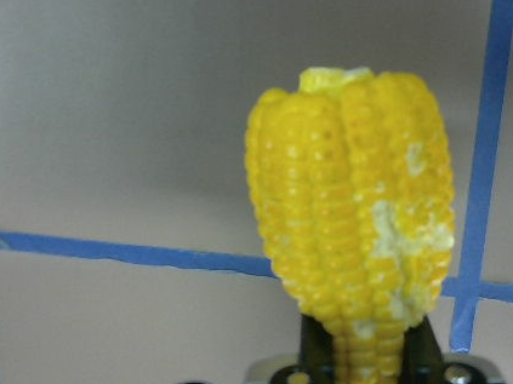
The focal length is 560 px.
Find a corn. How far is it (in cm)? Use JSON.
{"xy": [347, 158], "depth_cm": 13.3}
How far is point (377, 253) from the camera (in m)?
0.135
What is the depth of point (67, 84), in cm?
26.0
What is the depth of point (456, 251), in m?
0.257
